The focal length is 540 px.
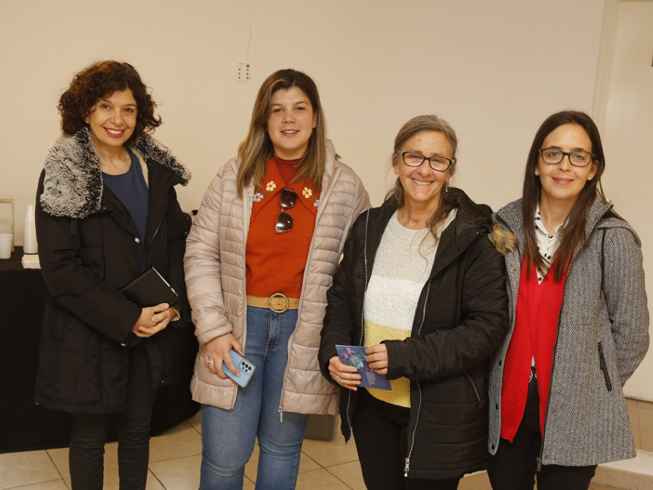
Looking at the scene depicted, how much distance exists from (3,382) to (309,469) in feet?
5.05

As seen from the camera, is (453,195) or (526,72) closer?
(453,195)

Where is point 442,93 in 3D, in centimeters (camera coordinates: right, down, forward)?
(79, -103, 365)

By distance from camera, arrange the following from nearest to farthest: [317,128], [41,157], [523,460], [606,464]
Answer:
[523,460] → [317,128] → [606,464] → [41,157]

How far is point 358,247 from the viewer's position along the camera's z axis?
5.29 ft

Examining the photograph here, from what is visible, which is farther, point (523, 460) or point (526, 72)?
point (526, 72)

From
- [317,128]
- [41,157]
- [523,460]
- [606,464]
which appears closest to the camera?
[523,460]

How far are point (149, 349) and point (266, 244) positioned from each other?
587mm

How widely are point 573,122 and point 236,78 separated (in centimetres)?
244

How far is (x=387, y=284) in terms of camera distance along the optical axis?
152 centimetres

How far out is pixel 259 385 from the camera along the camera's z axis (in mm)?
1718

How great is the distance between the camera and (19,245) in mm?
3138

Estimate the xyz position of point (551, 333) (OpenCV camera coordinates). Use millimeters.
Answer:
(603, 236, 1443)

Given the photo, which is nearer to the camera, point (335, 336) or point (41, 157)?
point (335, 336)

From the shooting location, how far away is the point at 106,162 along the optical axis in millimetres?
1833

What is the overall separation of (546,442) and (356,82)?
2788 millimetres

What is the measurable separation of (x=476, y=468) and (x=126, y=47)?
9.71ft

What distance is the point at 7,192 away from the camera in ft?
10.1

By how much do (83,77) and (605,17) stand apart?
3.20m

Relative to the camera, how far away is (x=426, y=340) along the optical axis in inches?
55.5

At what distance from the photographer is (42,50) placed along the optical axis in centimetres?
305

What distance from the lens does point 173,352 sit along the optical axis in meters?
1.92

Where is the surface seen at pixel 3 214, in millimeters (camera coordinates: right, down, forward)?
(-1866, -175, 3091)
